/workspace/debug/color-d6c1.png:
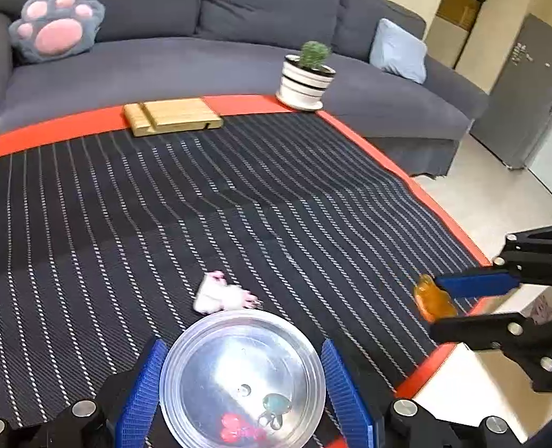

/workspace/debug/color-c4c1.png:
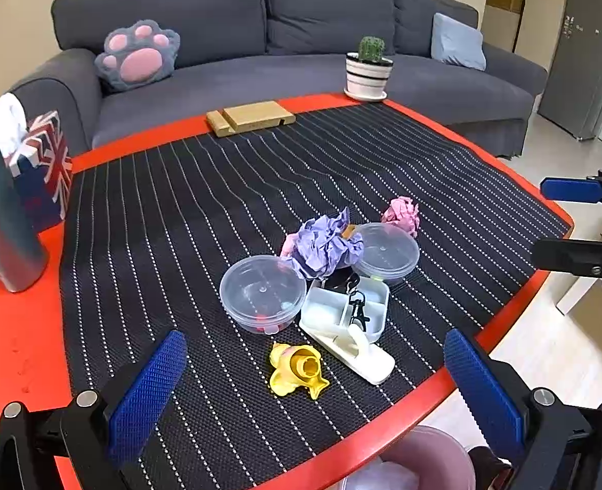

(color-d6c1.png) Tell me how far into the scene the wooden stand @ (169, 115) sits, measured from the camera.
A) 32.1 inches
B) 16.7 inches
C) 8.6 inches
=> B
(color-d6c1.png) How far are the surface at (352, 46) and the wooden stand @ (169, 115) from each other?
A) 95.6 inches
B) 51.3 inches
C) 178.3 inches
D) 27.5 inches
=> B
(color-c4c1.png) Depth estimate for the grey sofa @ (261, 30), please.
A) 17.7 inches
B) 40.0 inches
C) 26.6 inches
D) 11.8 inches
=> B
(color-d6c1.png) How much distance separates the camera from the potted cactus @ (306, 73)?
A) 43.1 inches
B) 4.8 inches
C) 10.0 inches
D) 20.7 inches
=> D
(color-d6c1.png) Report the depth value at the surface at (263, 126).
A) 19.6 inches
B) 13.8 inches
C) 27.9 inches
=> A
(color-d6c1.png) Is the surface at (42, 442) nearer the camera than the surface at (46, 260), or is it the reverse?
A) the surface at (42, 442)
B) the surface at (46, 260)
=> A
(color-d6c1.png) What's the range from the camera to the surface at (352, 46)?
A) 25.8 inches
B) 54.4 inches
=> B
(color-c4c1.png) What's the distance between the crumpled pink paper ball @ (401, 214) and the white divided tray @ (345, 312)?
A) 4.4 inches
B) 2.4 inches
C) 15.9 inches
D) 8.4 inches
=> A
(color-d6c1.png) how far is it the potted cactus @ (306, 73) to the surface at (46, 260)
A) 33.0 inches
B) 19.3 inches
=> B
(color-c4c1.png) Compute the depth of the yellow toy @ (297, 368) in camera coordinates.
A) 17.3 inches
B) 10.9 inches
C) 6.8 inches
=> C
